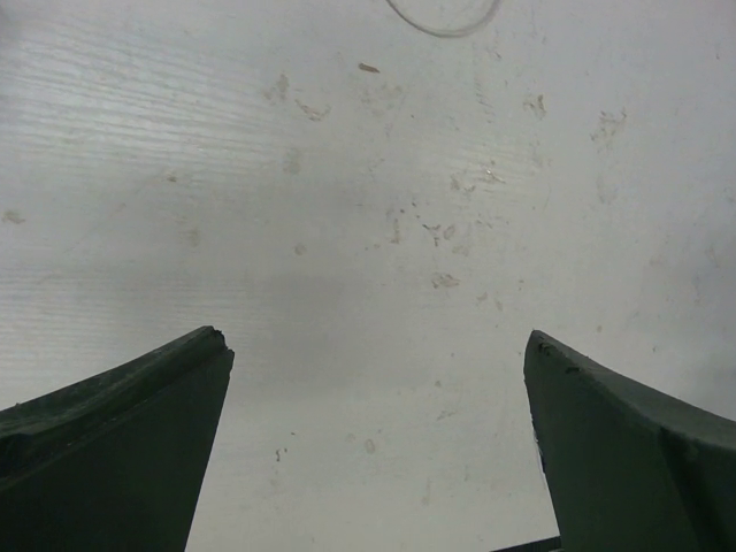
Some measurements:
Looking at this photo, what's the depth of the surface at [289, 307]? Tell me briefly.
Close to 29.6 centimetres.
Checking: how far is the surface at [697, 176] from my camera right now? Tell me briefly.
40.7 centimetres, roughly.
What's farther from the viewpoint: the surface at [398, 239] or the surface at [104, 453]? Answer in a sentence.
I think the surface at [398, 239].
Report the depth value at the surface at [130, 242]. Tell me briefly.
25.7 centimetres, roughly.
